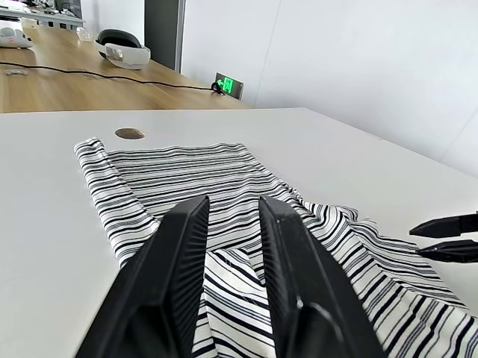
What distance separates the wooden desk at pixel [67, 83] from the camera? Answer: 54.8 cm.
Which is the closer of the two, the spot at pixel [91, 210] or the spot at pixel [217, 277]? Answer: The spot at pixel [217, 277].
What is the depth value of the spot at pixel [221, 176]? Answer: 35.6 cm.
Which is farther out, the spot at pixel [146, 218] or the spot at pixel [278, 195]? Answer: The spot at pixel [278, 195].
I need the actual distance from the wooden desk at pixel [67, 83] to the spot at pixel [454, 341], not the on-screen one. Answer: 81.1 cm.
For this image, is the camera closer to the spot at pixel [454, 341] or not, when compared with the spot at pixel [388, 188]? Answer: Yes.
